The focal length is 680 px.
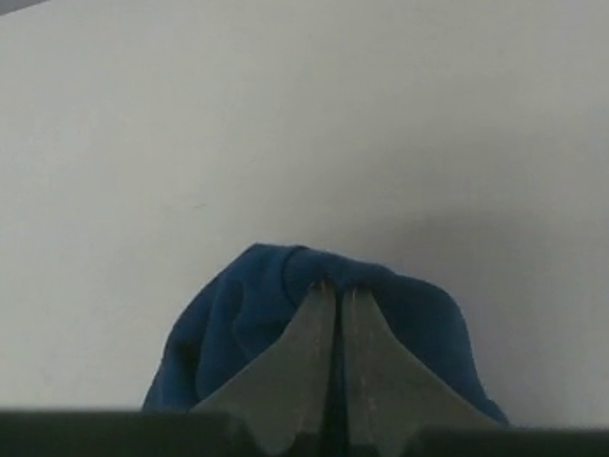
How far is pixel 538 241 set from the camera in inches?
10.51

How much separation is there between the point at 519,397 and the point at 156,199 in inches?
7.98

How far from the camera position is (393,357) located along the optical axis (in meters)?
0.102

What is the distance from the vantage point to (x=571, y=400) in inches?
9.98

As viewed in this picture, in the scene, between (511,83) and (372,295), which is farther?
(511,83)

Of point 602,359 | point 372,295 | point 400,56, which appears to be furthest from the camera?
point 400,56

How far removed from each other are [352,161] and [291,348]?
208mm

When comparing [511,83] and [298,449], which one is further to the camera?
[511,83]

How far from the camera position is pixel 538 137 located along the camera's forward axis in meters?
0.273

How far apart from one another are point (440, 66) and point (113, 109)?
0.183 meters

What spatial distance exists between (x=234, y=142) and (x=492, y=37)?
0.434 feet

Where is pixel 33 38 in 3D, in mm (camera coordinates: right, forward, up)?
(-162, 412, 114)

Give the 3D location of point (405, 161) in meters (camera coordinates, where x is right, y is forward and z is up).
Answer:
(0.045, 0.297, 0.029)

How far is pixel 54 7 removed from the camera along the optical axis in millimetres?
409

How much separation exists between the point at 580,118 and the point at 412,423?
0.733 ft

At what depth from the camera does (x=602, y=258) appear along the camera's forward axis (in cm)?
25.5

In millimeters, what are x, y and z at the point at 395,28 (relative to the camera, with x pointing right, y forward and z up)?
(42, 308, 92)

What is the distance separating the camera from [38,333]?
0.376 metres

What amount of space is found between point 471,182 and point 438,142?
0.023m

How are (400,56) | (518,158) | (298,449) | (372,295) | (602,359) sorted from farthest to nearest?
1. (400,56)
2. (518,158)
3. (602,359)
4. (372,295)
5. (298,449)

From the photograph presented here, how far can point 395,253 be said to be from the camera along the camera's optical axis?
0.293 meters

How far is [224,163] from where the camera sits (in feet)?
1.111

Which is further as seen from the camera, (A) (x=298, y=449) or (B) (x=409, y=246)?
(B) (x=409, y=246)
